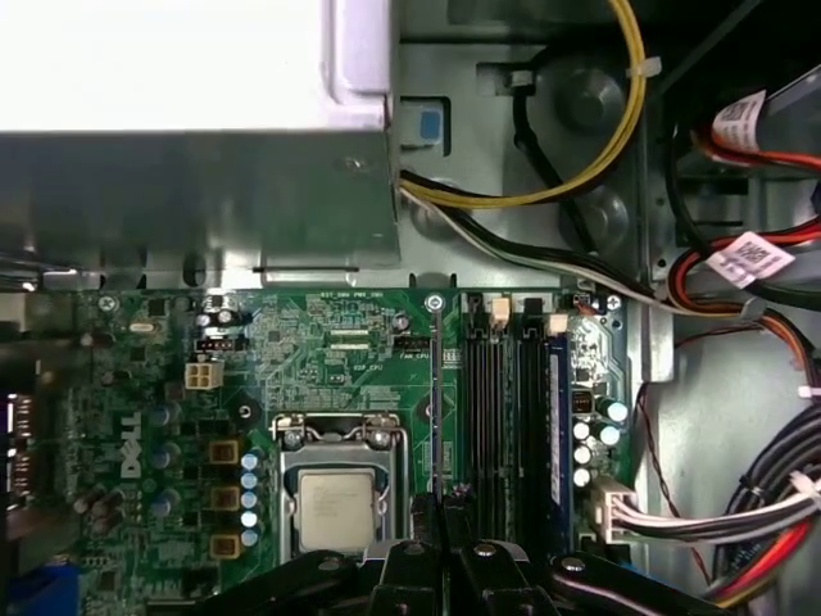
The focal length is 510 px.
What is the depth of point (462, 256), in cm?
21.8
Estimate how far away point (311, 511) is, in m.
0.199
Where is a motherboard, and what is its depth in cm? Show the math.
Pixel: (249, 430)
Endpoints: (61, 454), (627, 445)
Apparent size = sqrt((627 - 61)**2 + (454 - 445)**2) = 566 px
Physical size ~ 22.8 cm
Distance from the camera = focal length * physical size / apparent size = 510 * 22.8 / 566 = 20.5 cm
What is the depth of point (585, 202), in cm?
22.1
